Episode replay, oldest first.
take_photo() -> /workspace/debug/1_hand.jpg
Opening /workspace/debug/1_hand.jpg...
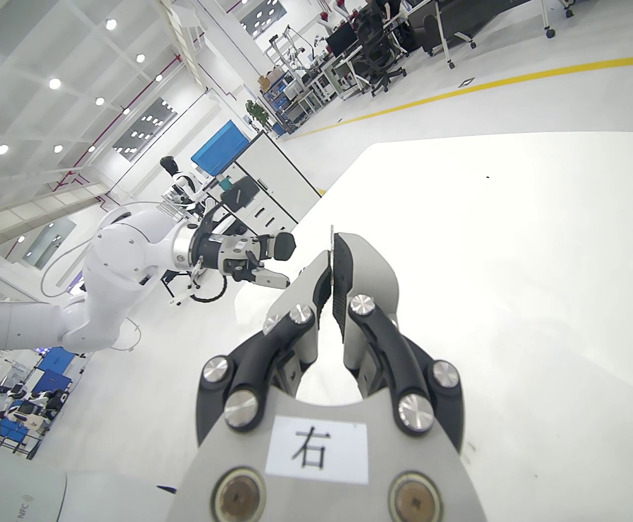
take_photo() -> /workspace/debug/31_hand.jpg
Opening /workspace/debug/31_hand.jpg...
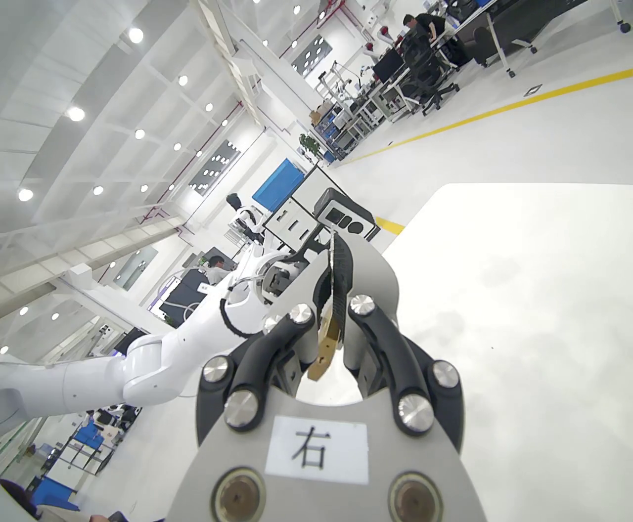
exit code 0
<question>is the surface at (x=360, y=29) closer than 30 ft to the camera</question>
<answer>yes</answer>
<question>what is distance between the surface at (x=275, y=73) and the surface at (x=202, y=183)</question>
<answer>about 10.9 ft</answer>
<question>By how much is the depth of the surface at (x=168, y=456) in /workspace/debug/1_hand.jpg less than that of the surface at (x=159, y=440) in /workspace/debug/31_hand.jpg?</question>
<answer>4.8 ft</answer>
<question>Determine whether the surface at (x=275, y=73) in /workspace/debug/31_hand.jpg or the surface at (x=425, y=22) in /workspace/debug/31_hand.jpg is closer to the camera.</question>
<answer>the surface at (x=425, y=22) in /workspace/debug/31_hand.jpg</answer>
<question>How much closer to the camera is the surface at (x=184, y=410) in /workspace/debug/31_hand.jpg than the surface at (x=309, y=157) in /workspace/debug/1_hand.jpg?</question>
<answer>3.2 ft</answer>
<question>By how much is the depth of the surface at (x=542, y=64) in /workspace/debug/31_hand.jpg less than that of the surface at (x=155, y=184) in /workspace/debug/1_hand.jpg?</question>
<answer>11.7 ft</answer>
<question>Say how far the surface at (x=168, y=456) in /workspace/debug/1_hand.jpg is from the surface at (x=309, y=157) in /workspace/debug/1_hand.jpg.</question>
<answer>about 13.8 ft</answer>
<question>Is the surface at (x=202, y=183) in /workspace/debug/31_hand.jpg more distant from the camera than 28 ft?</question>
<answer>no</answer>
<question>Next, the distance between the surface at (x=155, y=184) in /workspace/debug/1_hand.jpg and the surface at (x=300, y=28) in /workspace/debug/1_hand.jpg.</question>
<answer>about 17.3 ft</answer>
